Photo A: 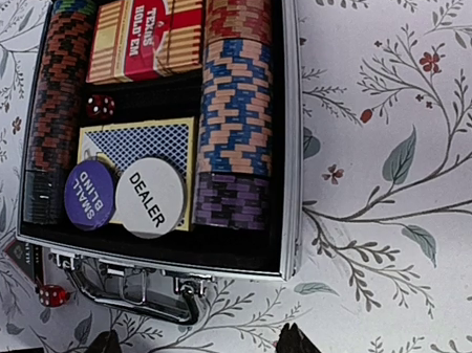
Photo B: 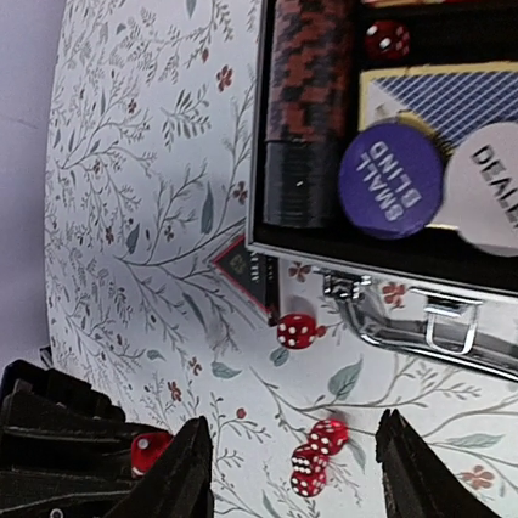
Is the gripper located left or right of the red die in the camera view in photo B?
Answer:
left
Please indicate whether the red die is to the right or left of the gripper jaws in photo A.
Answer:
left
